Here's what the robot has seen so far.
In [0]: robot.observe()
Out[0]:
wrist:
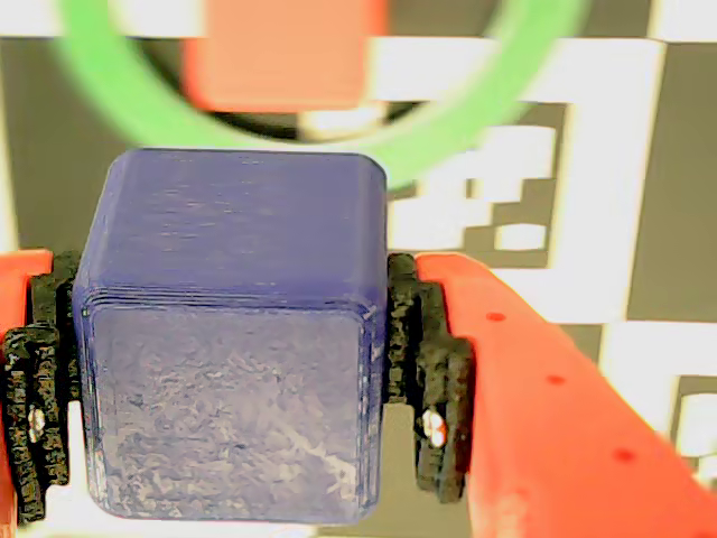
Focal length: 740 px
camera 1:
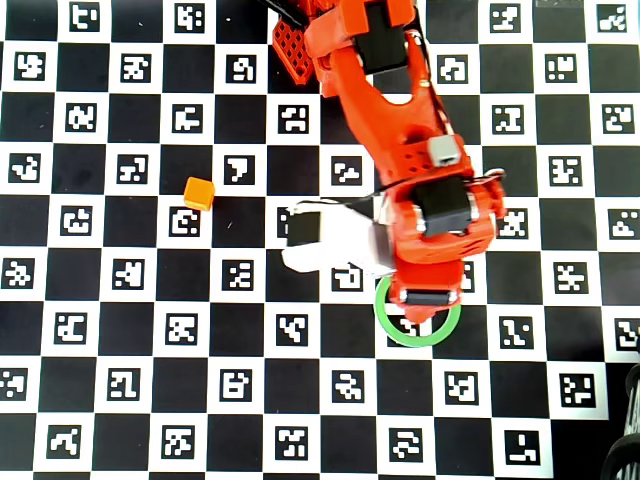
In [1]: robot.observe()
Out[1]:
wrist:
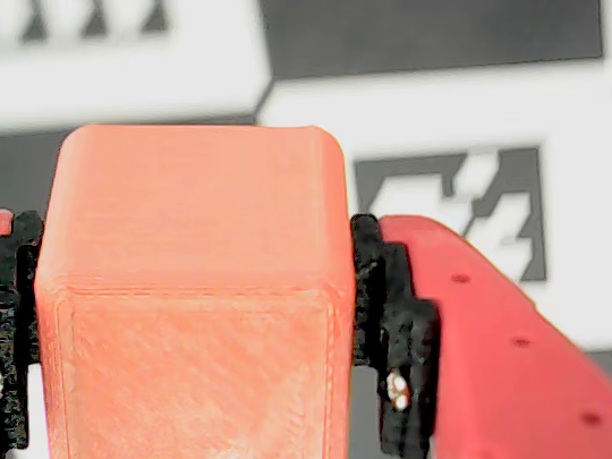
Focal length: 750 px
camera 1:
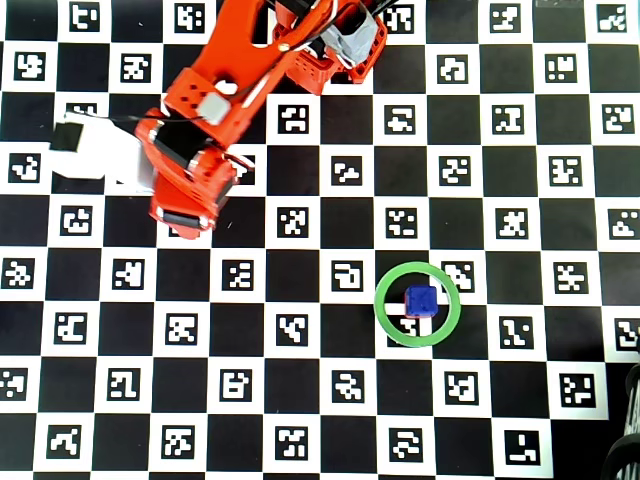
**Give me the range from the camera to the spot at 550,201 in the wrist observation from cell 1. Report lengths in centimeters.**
That's 13.3 centimetres.

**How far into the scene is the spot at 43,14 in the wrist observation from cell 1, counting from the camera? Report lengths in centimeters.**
About 12.4 centimetres.

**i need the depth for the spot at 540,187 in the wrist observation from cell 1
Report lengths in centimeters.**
I'd say 13.2 centimetres.

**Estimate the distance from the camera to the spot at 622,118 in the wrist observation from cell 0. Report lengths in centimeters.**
Around 25.7 centimetres.

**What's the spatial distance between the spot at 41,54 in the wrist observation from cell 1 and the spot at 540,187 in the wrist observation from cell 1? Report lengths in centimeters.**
Approximately 9.1 centimetres.

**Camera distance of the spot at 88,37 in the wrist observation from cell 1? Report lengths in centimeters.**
I'd say 12.5 centimetres.

